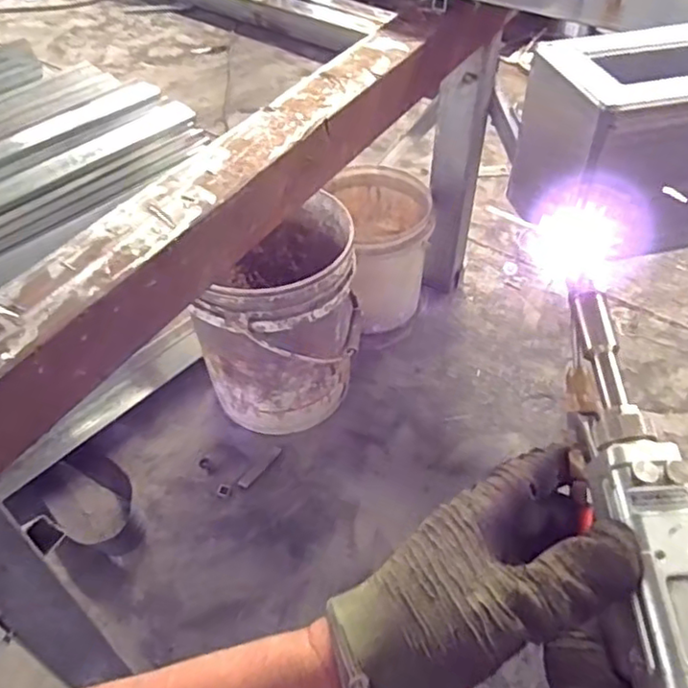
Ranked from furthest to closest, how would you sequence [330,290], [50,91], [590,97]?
1. [50,91]
2. [330,290]
3. [590,97]

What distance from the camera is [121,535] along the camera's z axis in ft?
3.41

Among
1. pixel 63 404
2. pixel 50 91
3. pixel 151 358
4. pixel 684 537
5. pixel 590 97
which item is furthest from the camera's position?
pixel 50 91

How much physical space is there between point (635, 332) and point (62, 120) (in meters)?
1.52

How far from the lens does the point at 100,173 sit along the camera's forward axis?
1.56 m

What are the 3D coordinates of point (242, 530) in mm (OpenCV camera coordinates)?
(-171, 314, 1077)

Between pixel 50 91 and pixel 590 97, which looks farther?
pixel 50 91

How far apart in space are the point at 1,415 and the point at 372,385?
2.837 ft

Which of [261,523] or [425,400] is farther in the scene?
[425,400]

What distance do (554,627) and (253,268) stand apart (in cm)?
105.6

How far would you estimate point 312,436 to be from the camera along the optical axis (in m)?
1.21

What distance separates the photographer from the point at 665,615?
252 millimetres

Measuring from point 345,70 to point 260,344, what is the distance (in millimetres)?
421

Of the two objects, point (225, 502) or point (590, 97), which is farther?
point (225, 502)

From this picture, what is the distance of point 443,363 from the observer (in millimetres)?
1295

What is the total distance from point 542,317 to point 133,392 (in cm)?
86.3

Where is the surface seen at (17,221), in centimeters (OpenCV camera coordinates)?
(-74.6, -28.1, 146.4)

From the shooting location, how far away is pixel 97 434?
1.18 metres

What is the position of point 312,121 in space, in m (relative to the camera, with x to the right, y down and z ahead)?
(-0.035, -0.244, 0.702)

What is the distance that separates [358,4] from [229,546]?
7.424ft

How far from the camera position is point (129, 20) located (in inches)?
100.35

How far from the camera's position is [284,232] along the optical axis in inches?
46.90

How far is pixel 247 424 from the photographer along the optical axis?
1.21 meters
